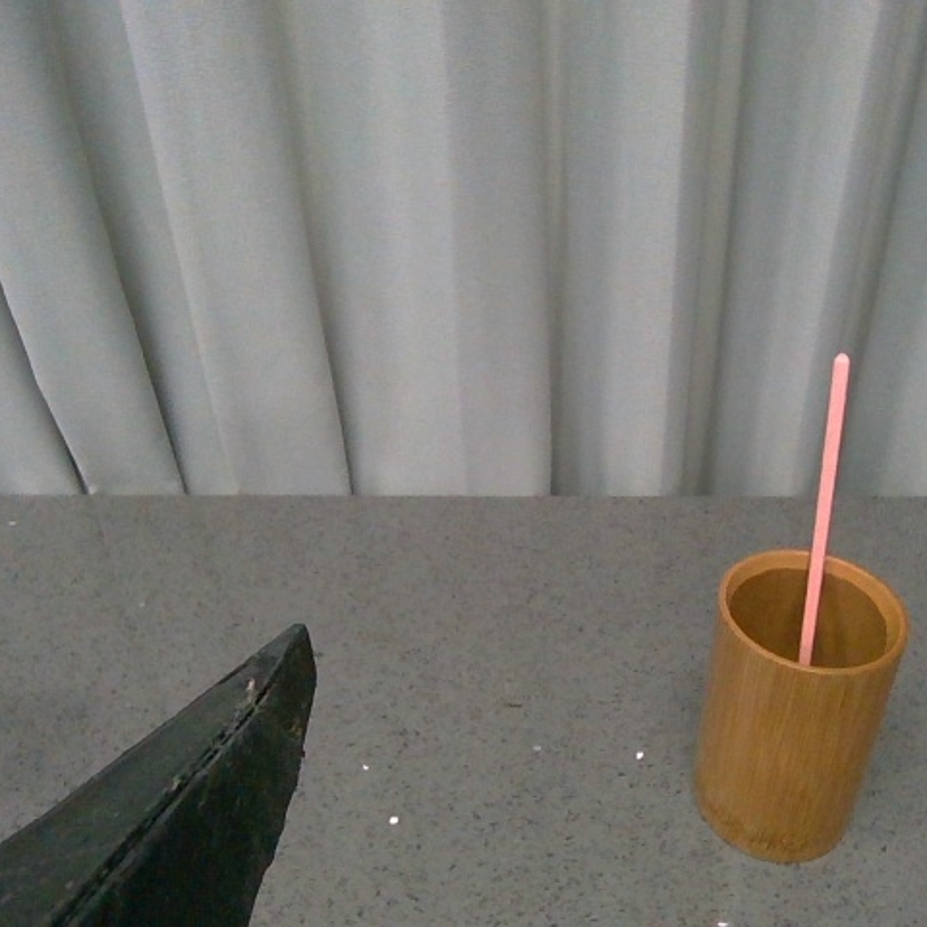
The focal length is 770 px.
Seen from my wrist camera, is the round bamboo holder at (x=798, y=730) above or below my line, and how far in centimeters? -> Down 18.8cm
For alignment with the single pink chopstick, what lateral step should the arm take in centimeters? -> Right 11.8cm
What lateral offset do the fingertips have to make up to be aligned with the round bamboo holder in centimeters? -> Right 9.6cm
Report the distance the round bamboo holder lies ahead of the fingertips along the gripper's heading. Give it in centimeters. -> 15.0cm
